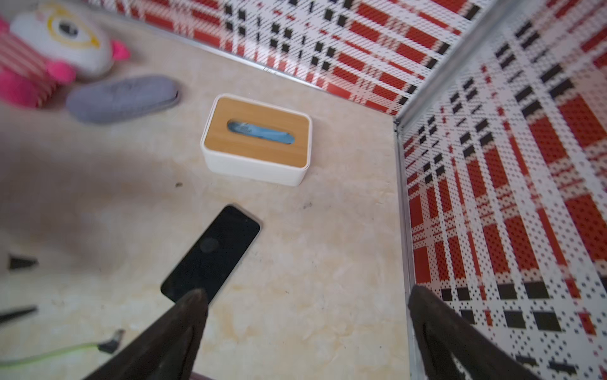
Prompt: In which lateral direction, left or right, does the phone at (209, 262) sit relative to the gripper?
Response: left

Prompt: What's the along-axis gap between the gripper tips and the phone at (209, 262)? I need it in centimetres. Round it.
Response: 17 cm

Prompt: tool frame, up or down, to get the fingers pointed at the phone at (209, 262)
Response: down

